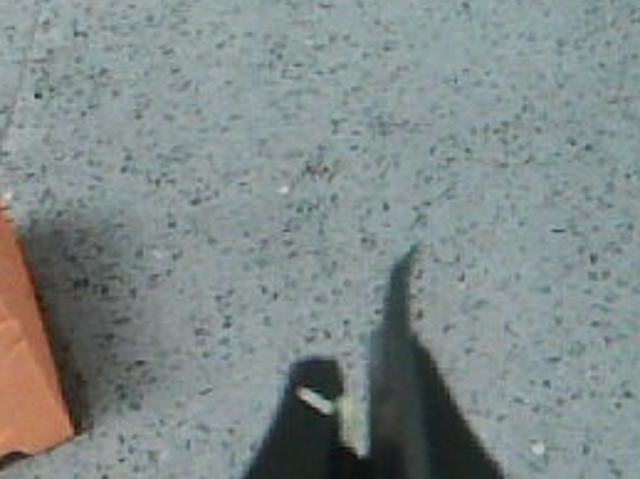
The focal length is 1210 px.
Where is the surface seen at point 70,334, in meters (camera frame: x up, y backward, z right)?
(-0.022, -0.288, -0.058)

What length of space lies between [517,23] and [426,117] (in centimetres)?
4.3

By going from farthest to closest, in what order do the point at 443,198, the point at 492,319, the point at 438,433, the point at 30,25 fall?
the point at 30,25 → the point at 443,198 → the point at 492,319 → the point at 438,433

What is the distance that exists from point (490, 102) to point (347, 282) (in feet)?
0.219

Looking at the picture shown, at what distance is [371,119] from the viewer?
31.8 cm

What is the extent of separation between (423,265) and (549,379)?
0.041 meters

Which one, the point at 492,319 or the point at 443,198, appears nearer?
the point at 492,319

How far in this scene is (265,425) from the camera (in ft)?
0.882

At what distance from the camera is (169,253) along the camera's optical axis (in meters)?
0.298

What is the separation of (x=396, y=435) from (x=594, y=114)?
0.750ft

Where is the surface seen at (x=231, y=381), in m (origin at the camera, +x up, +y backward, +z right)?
(-0.031, -0.276, -0.020)

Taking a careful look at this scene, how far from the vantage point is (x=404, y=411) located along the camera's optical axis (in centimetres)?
10.0

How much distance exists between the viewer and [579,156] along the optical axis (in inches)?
11.98

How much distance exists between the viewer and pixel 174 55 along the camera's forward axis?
0.339 m

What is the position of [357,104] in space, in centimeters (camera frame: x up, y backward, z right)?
(3.6, -32.1, 1.0)

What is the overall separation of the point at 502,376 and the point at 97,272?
0.100 metres

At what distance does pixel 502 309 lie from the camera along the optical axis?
28.0 cm

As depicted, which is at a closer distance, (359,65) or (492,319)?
(492,319)

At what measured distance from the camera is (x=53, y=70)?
340 mm

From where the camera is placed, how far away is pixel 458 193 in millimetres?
301

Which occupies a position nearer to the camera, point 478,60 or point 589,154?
point 589,154

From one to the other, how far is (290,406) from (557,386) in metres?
0.174

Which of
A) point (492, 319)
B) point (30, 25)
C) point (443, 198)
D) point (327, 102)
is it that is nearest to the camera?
point (492, 319)
